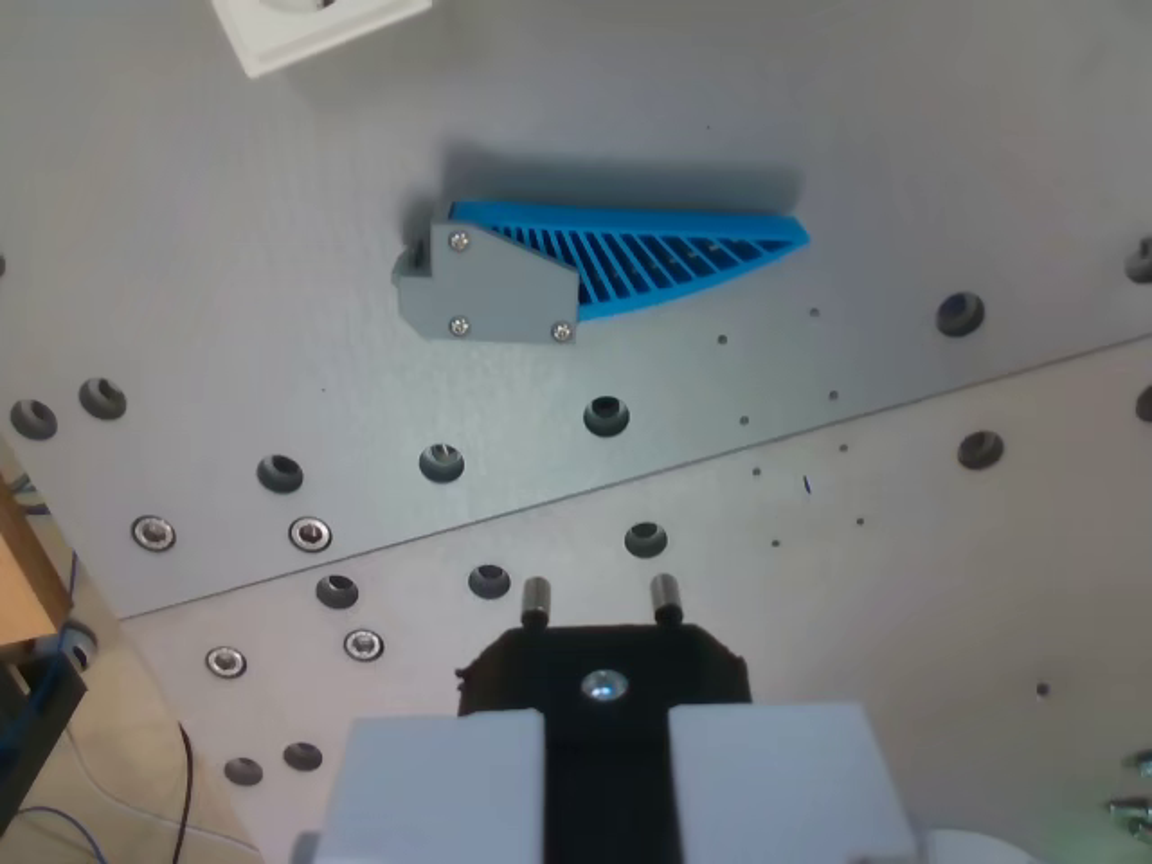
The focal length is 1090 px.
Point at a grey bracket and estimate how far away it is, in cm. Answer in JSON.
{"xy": [465, 283], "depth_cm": 37.1}
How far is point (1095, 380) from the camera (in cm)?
43.8
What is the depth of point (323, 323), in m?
0.420
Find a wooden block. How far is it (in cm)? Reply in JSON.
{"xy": [33, 594], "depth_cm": 47.7}
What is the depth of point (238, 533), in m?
0.463
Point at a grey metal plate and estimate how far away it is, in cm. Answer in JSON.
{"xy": [202, 220], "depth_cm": 40.1}
